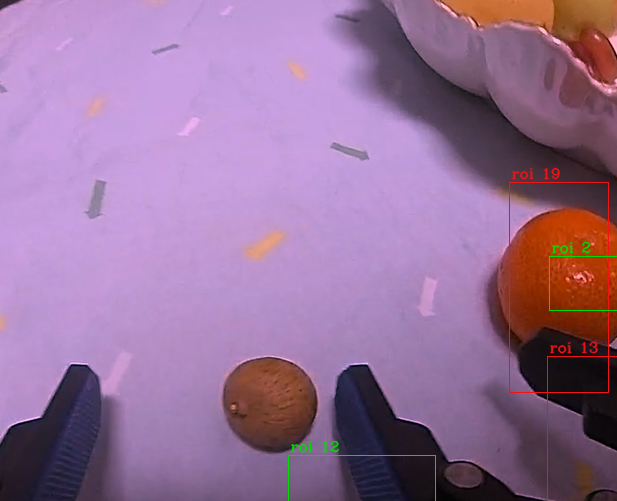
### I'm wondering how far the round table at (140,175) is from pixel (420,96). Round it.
13 centimeters

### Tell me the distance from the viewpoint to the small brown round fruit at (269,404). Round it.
12 centimeters

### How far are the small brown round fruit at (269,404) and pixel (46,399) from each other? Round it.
6 centimeters

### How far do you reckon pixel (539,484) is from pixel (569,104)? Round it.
12 centimeters

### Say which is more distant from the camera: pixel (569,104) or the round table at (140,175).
The round table at (140,175)

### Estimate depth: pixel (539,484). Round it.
12 centimeters

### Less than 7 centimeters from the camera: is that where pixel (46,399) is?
No

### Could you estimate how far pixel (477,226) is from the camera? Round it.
18 centimeters

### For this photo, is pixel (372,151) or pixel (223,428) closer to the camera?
Pixel (223,428)

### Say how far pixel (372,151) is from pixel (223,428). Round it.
12 centimeters

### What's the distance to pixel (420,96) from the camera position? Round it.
23 centimeters

